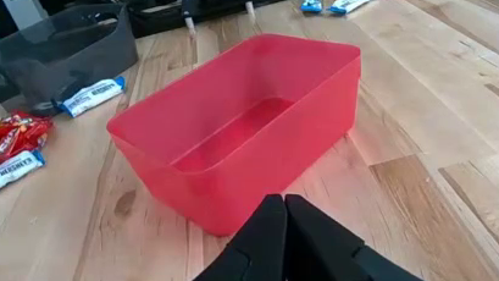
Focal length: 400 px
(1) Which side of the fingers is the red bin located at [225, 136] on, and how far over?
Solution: Approximately 0.035 meters left.
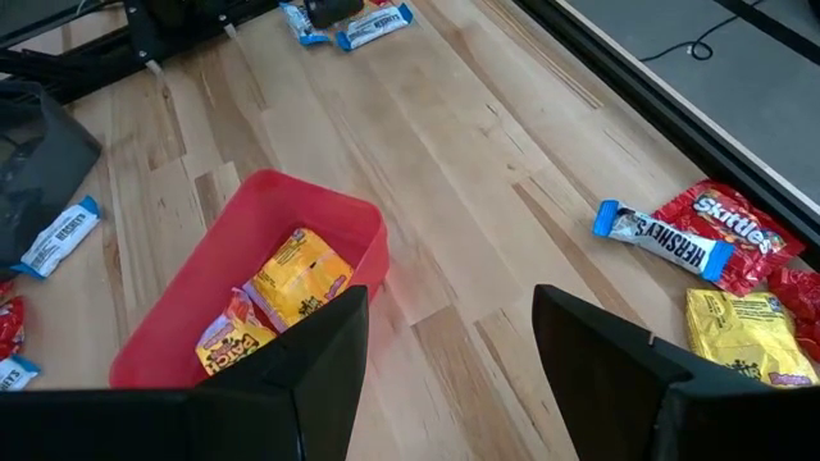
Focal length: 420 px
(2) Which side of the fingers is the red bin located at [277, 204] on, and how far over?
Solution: Approximately 0.131 meters left.
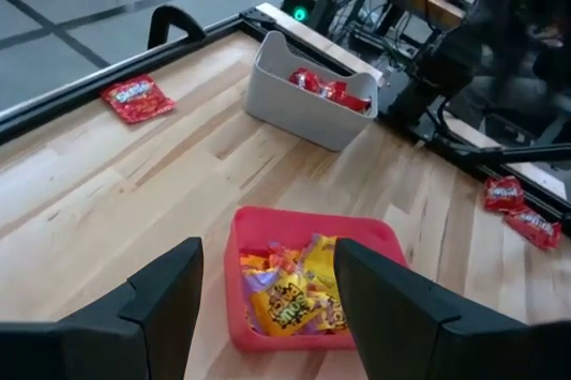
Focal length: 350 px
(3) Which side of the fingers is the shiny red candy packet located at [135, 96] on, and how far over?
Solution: Approximately 0.157 meters left.
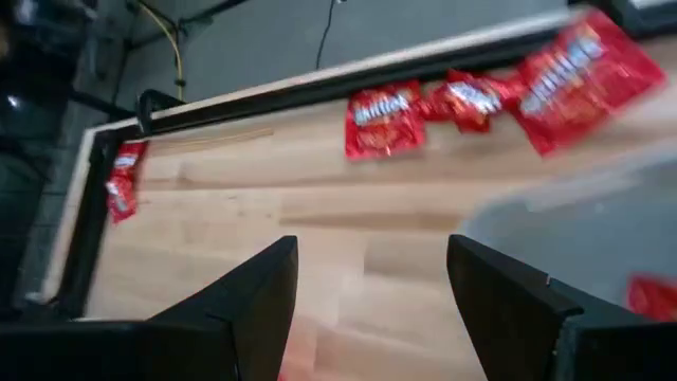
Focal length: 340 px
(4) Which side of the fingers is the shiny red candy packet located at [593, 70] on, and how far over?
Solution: Approximately 0.160 meters right.
